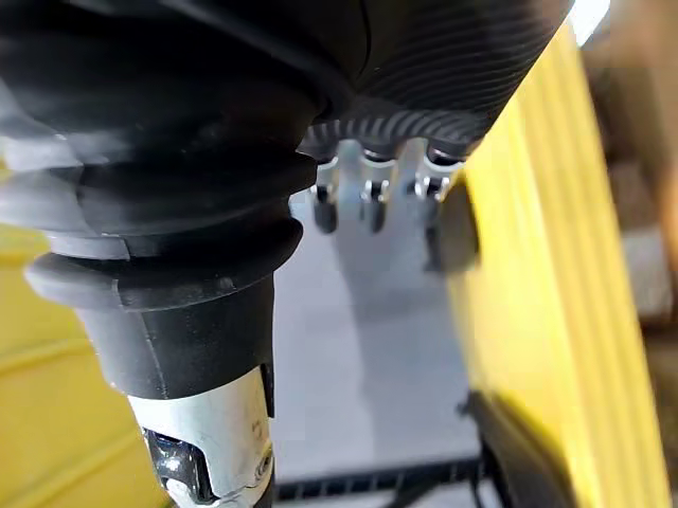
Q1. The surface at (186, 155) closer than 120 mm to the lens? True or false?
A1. true

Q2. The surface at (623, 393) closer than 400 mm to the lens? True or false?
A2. true

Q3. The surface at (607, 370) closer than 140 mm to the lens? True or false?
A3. false

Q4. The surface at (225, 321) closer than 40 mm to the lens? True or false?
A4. false

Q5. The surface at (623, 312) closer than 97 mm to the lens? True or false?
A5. false

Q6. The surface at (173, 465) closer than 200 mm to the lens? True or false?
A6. true

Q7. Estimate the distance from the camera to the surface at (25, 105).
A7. 38 mm

